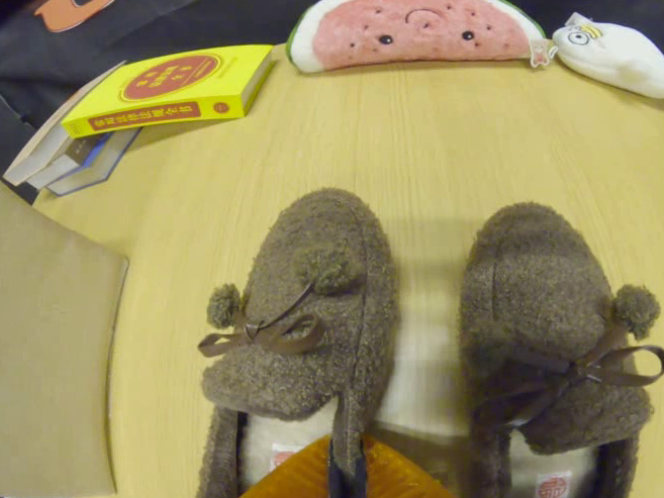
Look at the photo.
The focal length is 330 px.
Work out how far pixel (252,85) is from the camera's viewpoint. 34.5 centimeters.
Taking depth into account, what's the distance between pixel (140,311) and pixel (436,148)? 29.1 centimeters.
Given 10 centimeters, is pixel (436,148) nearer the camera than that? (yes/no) No.
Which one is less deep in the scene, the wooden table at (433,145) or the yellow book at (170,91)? The wooden table.
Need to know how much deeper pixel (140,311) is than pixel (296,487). 15.5 centimeters.
